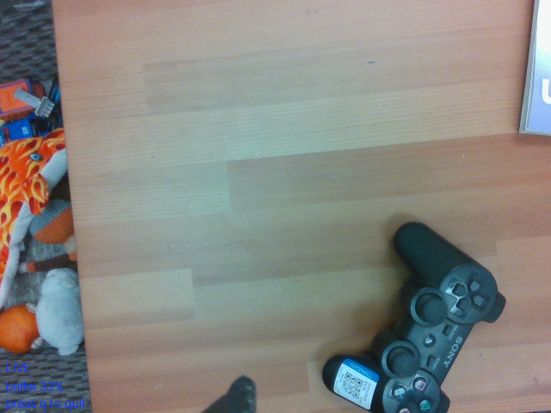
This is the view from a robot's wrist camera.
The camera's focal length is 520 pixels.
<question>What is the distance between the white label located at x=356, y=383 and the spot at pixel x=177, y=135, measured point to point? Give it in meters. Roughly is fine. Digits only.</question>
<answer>0.26</answer>
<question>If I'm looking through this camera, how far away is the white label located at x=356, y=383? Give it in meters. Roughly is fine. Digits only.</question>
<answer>0.41</answer>
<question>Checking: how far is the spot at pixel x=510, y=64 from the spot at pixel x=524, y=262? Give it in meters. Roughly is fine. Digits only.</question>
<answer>0.18</answer>
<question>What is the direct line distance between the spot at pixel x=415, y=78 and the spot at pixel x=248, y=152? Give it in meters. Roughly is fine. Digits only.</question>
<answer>0.16</answer>
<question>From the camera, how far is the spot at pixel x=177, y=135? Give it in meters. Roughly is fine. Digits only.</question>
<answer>0.47</answer>
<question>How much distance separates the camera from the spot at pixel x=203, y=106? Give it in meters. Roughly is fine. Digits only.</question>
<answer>0.47</answer>
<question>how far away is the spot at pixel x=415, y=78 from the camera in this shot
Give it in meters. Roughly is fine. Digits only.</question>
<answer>0.47</answer>
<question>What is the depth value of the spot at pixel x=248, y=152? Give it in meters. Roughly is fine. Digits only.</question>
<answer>0.47</answer>
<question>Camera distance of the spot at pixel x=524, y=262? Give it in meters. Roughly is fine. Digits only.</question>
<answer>0.47</answer>
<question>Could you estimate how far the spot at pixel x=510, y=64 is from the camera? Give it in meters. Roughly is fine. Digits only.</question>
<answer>0.47</answer>
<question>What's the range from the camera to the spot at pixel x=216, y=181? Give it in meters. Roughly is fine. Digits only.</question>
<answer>0.47</answer>
